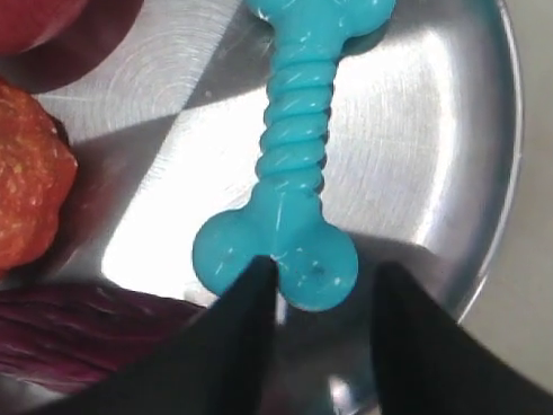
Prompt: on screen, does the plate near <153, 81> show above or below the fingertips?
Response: above

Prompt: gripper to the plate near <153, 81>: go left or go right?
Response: left

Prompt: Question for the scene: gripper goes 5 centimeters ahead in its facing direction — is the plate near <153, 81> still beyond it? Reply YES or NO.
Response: YES

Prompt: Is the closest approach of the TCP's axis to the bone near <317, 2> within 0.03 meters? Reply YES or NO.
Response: NO

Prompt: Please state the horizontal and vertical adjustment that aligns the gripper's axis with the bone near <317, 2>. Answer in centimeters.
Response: right by 0.1 centimeters, up by 5.7 centimeters

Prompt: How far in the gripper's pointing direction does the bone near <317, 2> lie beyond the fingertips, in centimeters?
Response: 10.4 centimeters

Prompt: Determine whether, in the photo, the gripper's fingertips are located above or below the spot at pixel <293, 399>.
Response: above

